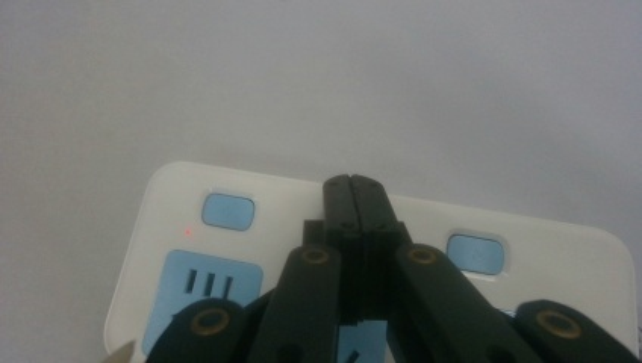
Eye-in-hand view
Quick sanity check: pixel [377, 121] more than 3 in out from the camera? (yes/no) yes
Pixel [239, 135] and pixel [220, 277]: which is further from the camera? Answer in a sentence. The farther one is pixel [239, 135].
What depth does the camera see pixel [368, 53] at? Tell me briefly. Estimated at 6 in.
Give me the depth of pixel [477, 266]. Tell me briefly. Depth: 4 in.
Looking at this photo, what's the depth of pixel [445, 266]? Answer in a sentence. I'd say 3 in.
